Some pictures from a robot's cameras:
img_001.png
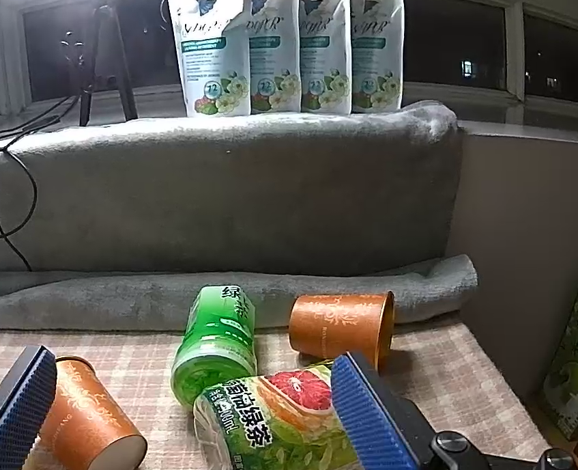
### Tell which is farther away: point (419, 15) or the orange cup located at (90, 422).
Point (419, 15)

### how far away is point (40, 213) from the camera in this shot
385 millimetres

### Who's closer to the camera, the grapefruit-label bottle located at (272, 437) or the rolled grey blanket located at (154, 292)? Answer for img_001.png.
The grapefruit-label bottle

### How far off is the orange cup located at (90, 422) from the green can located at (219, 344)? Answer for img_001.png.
108 millimetres

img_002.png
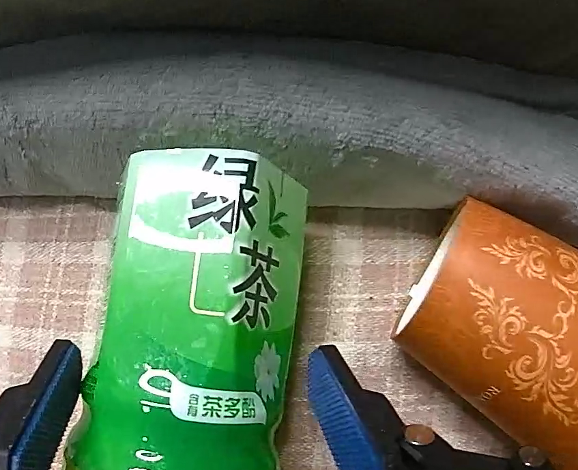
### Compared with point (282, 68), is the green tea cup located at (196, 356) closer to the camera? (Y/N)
Y

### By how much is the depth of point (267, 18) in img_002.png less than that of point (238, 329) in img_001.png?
194 millimetres

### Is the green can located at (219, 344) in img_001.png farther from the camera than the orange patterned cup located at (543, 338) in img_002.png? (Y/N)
Y

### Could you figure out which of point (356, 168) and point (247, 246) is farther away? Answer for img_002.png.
Point (356, 168)

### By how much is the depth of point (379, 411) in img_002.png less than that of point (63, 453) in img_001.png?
125 millimetres

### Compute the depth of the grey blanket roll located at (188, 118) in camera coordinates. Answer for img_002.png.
124 millimetres

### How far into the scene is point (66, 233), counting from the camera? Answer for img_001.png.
399 millimetres

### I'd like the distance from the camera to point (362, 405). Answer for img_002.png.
90 millimetres

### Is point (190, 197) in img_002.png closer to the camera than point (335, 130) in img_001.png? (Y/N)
Y

